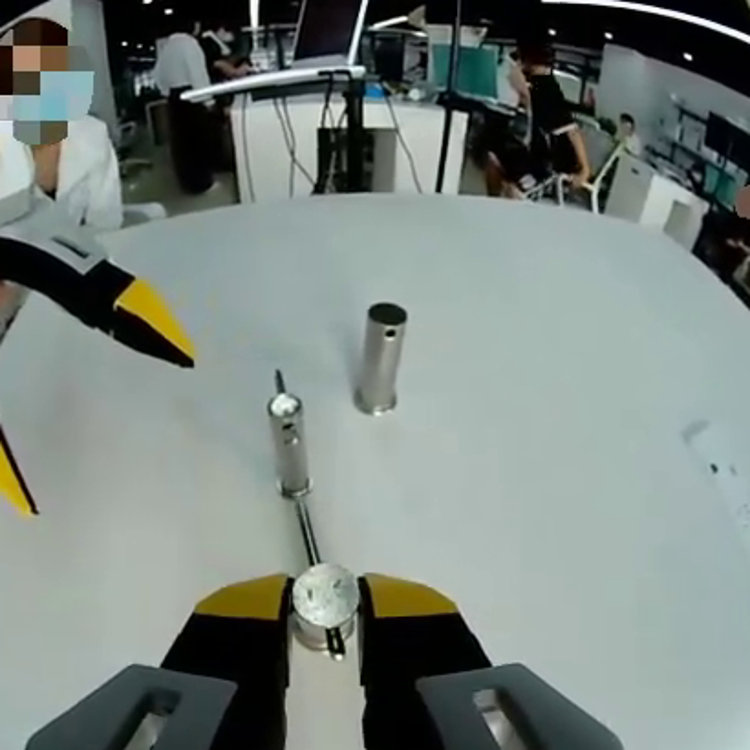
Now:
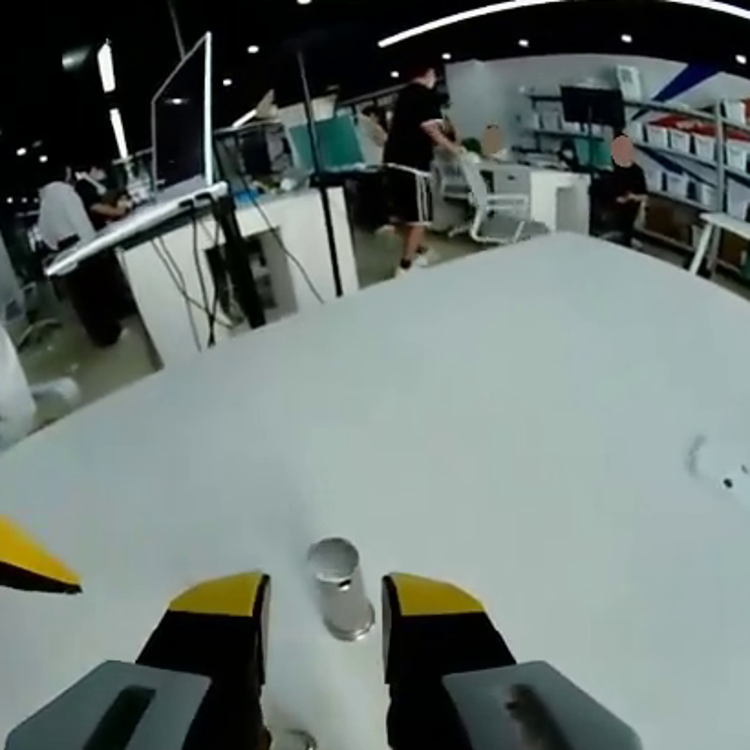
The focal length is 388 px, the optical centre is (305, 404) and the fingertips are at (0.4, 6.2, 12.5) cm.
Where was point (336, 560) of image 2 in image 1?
[385, 317]
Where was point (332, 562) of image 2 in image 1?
[384, 318]
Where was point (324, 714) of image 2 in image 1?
[334, 476]
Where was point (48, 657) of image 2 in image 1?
[97, 415]
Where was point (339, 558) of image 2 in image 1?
[388, 317]
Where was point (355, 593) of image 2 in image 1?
[392, 360]
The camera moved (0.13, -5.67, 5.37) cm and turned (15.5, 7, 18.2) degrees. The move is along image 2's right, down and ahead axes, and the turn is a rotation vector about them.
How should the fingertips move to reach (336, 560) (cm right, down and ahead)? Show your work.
Match in image 1: (385, 317)
Lens distortion: too large to triangulate
Depth ≈ 13.4 cm
Right of the camera ≈ 1.1 cm
Down from the camera ≈ 5.7 cm
Offset = (right, down, depth) - fingertips = (1.1, 5.7, 13.4) - (0.4, 6.2, 12.5) = (0.7, -0.5, 0.9) cm
If I closed now, would that point be between the fingertips? maybe
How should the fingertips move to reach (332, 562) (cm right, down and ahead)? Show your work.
Match in image 1: (384, 318)
Lens distortion: too large to triangulate
Depth ≈ 13.4 cm
Right of the camera ≈ 1.0 cm
Down from the camera ≈ 5.8 cm
Offset = (right, down, depth) - fingertips = (1.0, 5.8, 13.4) - (0.4, 6.2, 12.5) = (0.6, -0.4, 0.9) cm
If I closed now, would that point be between the fingertips? maybe
